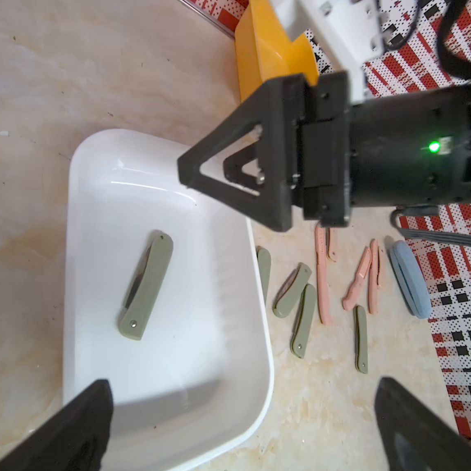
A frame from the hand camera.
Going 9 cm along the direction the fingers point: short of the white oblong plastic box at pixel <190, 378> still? Yes.
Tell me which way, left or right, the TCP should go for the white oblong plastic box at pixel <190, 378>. Should be left.
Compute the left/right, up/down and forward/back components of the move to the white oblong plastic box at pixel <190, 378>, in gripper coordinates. Shift 4.9 cm left, 14.9 cm down and 11.9 cm forward.
